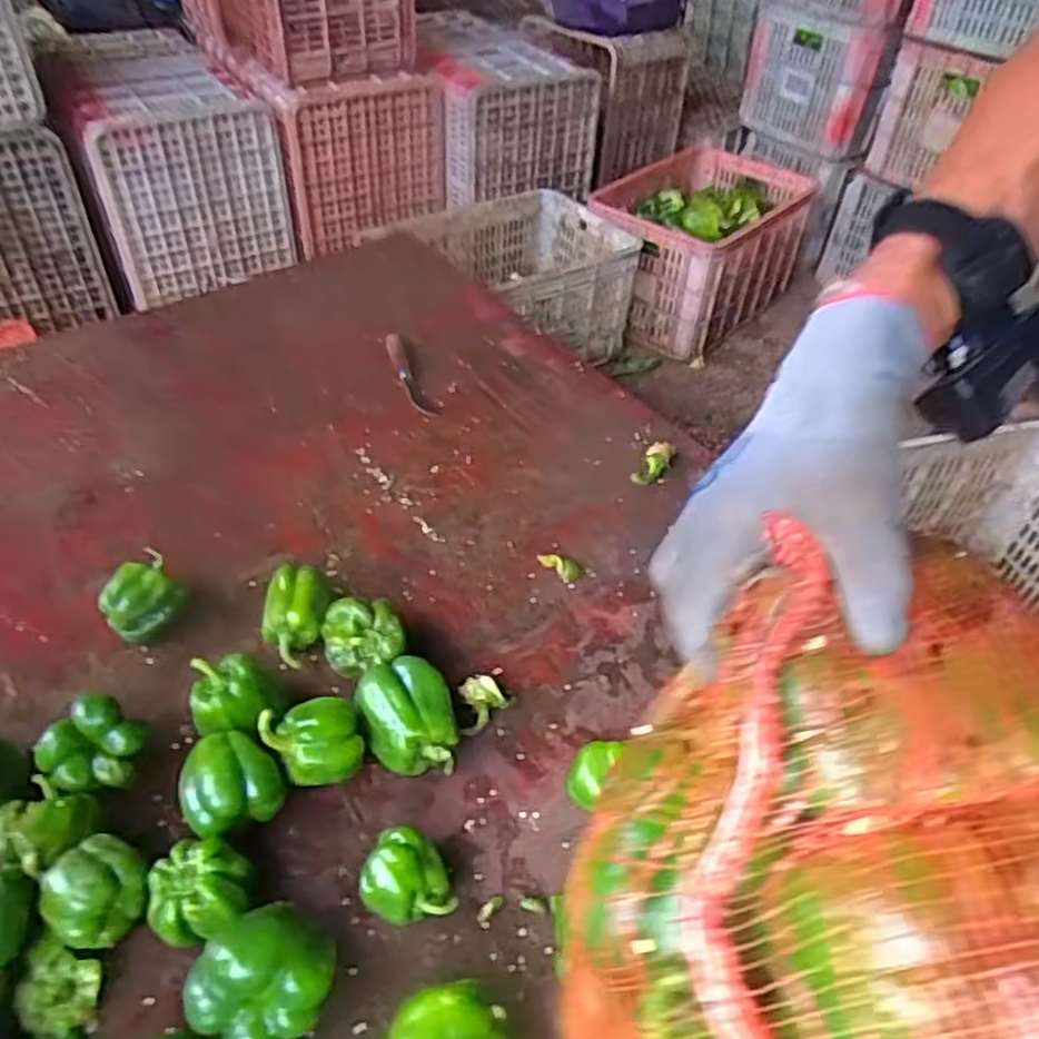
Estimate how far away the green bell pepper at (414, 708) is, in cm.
69.1
